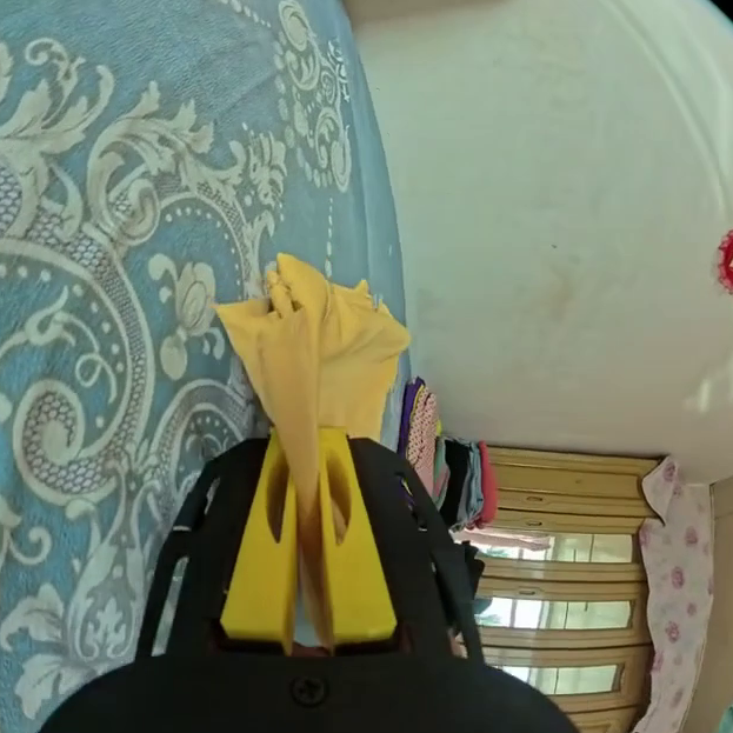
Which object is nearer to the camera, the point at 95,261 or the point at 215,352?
the point at 95,261

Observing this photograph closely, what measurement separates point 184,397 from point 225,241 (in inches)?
4.78

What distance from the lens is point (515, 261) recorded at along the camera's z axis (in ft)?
3.834

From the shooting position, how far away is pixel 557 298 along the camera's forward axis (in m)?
1.267

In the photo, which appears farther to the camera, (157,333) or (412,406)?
(412,406)

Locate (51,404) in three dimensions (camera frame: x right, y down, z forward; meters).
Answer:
(-0.127, 0.008, 0.095)

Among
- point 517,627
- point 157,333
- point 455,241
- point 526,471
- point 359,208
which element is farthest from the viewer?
point 526,471

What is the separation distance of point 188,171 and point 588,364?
1875 mm

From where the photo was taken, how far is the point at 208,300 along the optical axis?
21.0 centimetres

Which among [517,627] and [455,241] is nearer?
[455,241]

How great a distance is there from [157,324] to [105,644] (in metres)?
0.181

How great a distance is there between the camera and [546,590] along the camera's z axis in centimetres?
187.2

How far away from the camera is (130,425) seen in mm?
139

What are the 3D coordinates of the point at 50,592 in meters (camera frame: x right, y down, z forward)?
(-0.133, 0.089, 0.073)

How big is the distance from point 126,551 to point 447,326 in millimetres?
1506

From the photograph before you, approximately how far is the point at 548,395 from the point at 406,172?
1518 mm

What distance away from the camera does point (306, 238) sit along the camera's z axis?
0.381m

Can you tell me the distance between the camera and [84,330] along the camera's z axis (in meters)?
0.114

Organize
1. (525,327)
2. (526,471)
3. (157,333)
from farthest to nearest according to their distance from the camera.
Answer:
(526,471)
(525,327)
(157,333)

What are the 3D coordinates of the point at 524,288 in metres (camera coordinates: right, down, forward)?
(0.629, -0.327, 1.267)

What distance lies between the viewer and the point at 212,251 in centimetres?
21.3

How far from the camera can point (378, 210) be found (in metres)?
0.785

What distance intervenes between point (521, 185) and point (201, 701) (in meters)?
1.206
